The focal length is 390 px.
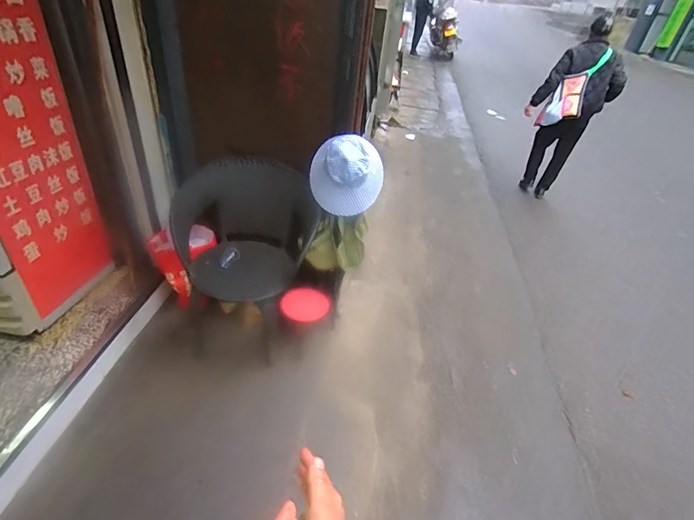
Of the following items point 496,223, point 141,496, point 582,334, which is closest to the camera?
point 141,496

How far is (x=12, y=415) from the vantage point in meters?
1.133

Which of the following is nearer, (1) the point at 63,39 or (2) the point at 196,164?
(1) the point at 63,39

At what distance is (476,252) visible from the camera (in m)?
2.428

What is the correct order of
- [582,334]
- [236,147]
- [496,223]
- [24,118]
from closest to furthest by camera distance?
1. [24,118]
2. [236,147]
3. [582,334]
4. [496,223]

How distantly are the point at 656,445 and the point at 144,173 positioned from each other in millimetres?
2380

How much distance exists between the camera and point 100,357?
140.5 centimetres

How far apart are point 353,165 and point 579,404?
1476 mm

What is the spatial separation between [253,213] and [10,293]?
0.916 m

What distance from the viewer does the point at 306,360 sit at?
1.693 metres

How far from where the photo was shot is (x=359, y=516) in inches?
49.65

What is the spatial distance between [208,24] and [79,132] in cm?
65.5

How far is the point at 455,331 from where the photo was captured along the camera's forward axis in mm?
2013

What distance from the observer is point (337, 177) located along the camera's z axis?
142.3 cm

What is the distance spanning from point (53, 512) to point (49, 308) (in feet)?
2.495

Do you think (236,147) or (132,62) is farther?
(236,147)

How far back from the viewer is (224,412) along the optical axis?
4.586 ft

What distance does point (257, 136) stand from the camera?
168.5 cm

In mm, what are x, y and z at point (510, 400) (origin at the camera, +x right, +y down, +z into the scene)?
(724, 631, 1708)

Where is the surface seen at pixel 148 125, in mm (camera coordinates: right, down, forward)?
(-815, -549, 1585)

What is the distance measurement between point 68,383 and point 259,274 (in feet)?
2.613

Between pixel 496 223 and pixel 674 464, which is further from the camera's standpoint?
pixel 496 223

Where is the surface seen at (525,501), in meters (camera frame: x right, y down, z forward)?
(0.667, 0.907, 1.418)
